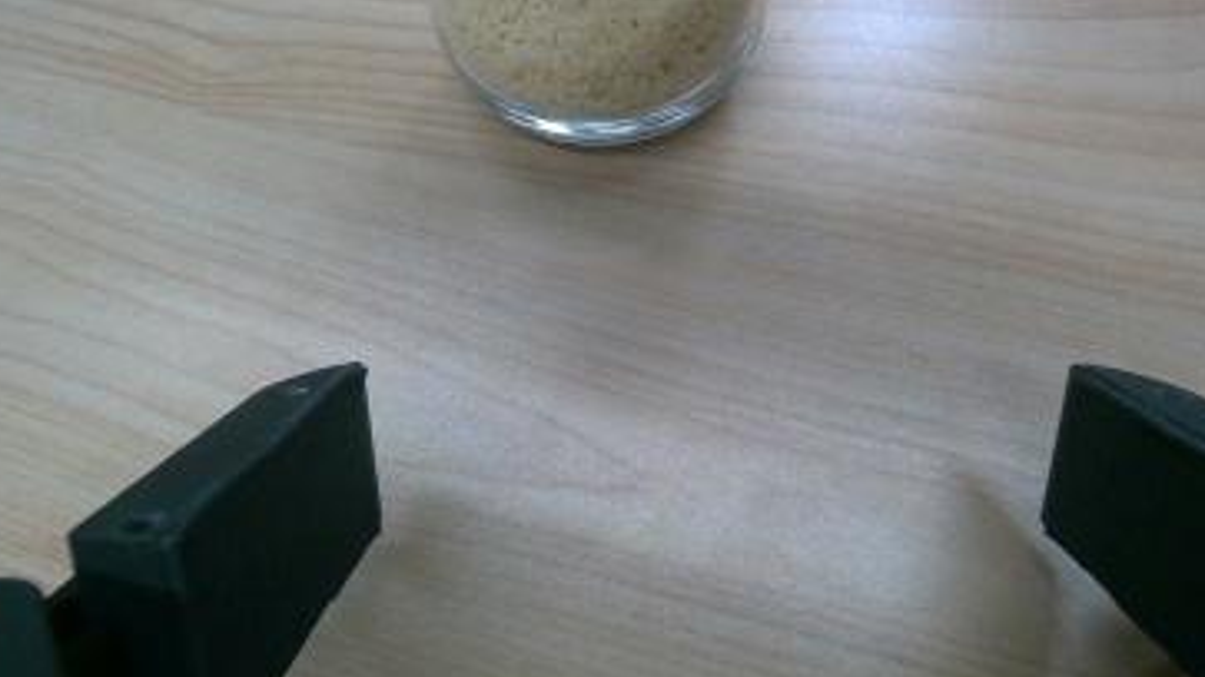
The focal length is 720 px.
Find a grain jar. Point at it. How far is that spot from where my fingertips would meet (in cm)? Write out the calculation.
Where the fingertips would meet: pixel (706, 383), depth ≈ 11.2 cm
Grain jar: pixel (599, 34), depth ≈ 10.9 cm
Ahead = object depth - fingertip depth = 10.9 - 11.2 = -0.3 cm
Right of the fingertips ≈ -1.6 cm
Down from the fingertips ≈ -5.3 cm
Distance = √(ahead² + right² + down²) = √((-0.3)² + (-1.6)² + (-5.3)²) = 5.5 cm
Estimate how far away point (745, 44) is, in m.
0.124
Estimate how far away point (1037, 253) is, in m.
0.123
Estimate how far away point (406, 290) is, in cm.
12.0
